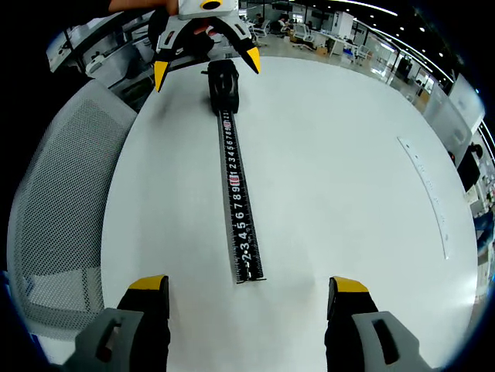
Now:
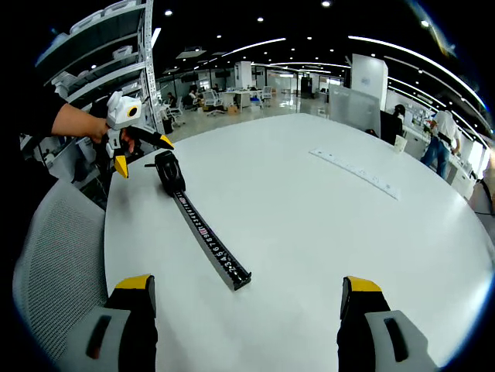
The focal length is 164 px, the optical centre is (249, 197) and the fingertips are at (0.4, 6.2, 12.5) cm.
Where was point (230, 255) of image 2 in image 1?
[253, 234]
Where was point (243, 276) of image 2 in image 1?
[255, 273]
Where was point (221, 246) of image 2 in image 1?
[248, 214]
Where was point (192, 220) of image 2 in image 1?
[226, 158]
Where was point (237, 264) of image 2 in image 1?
[255, 253]
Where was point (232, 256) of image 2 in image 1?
[254, 238]
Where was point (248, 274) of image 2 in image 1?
[261, 275]
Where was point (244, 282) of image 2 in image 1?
[253, 280]
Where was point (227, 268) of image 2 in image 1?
[240, 252]
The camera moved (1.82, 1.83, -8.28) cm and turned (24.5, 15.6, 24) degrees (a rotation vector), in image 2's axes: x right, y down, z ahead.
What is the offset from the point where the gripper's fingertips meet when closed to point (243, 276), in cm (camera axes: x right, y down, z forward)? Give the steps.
Same point in image 1: (255, 273)
Lens distortion: small
Without the rotation = (255, 273) rotated by (-24.5, -15.6, -24) degrees = (265, 382)
Shift in y = 382 − 276 = 106 px
Pixels from centre = 382 − 197 = 185 px
Depth = (focal length × move down − pixels from centre × move ahead) ÷ shift = (164 × 1.83 − 185 × (-8.28)) ÷ 106 = (300.12 − (-1531.8)) ÷ 106 = 1831.92 ÷ 106 = 17.3 cm
Right of the camera ≈ -0.7 cm
Down from the camera ≈ 9.1 cm
Offset = (right, down, depth) − fingertips = (-0.7, 9.1, 17.3) − (0.4, 6.2, 12.5) = (-1.1, 2.9, 4.8) cm
Between the fingers? no
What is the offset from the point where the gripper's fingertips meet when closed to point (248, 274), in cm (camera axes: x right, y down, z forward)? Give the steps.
Same point in image 1: (261, 275)
Lens distortion: small
Without the rotation = (261, 275) rotated by (-24.5, -15.6, -24) degrees = (273, 380)
Shift in y = 380 − 274 = 106 px
Pixels from centre = 380 − 197 = 183 px
Depth = (focal length × move down − pixels from centre × move ahead) ÷ shift = (164 × 1.83 − 183 × (-8.28)) ÷ 106 = (300.12 − (-1515.24)) ÷ 106 = 1815.36 ÷ 106 = 17.1 cm
Right of the camera ≈ -0.1 cm
Down from the camera ≈ 8.7 cm
Offset = (right, down, depth) − fingertips = (-0.1, 8.7, 17.1) − (0.4, 6.2, 12.5) = (-0.5, 2.5, 4.6) cm
Between the fingers? no
